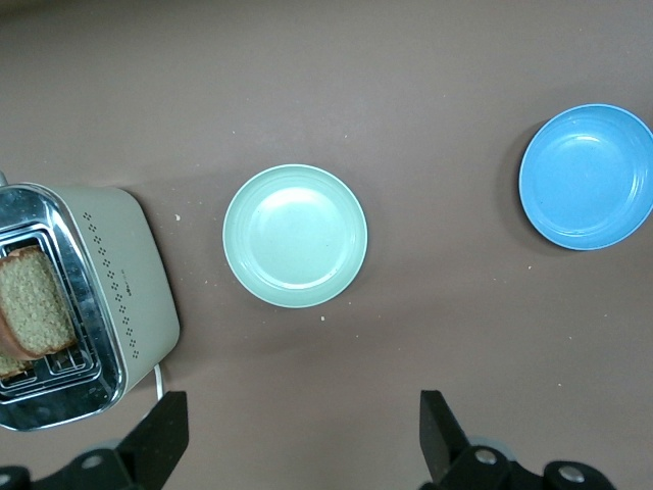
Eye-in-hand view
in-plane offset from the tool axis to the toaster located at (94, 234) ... left 242 mm and up 56 mm
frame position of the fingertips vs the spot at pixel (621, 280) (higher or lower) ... lower
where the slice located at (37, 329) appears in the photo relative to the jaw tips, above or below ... above
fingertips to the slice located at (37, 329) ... 346 mm
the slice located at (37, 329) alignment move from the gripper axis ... left 272 mm and down 34 mm
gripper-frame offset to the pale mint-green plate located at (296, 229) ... left 38 mm, up 55 mm and forward 404 mm
